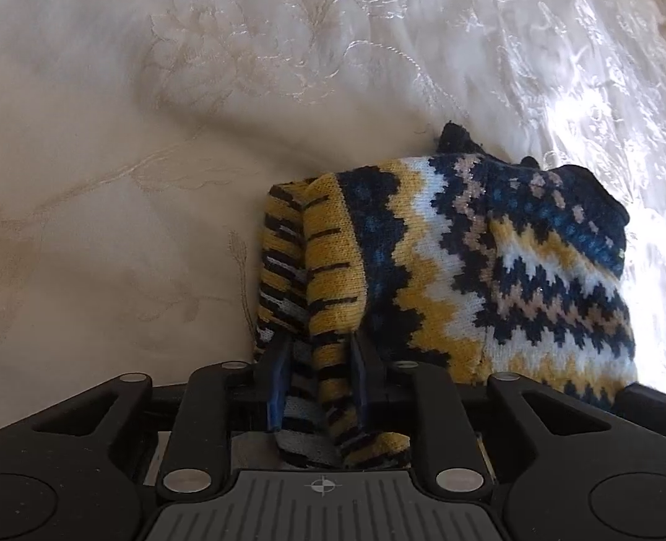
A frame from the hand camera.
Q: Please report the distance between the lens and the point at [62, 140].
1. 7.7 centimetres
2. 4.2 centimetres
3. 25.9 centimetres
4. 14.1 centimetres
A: 4.
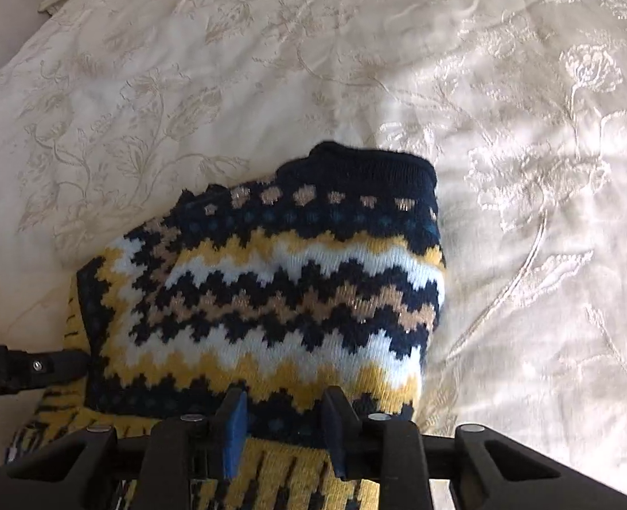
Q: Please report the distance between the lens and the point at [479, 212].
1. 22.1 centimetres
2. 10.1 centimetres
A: 1.
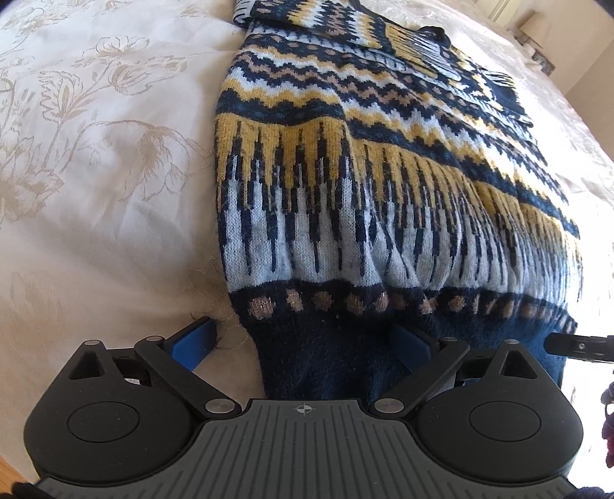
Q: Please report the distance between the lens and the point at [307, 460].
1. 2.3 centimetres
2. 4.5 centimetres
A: 2.
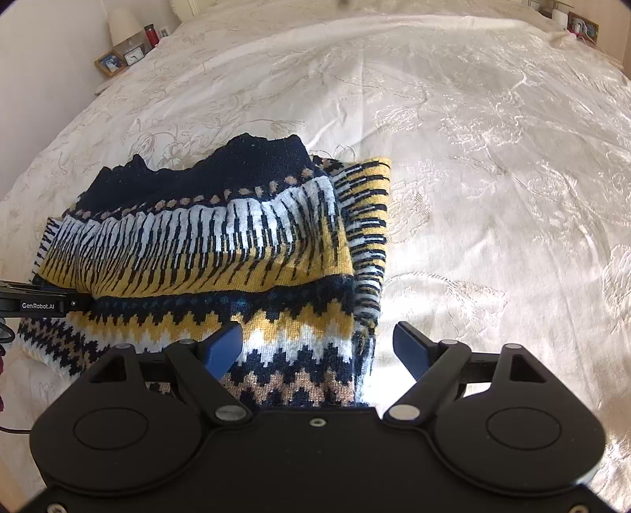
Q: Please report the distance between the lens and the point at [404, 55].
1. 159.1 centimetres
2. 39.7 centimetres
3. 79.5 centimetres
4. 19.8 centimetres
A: 2.
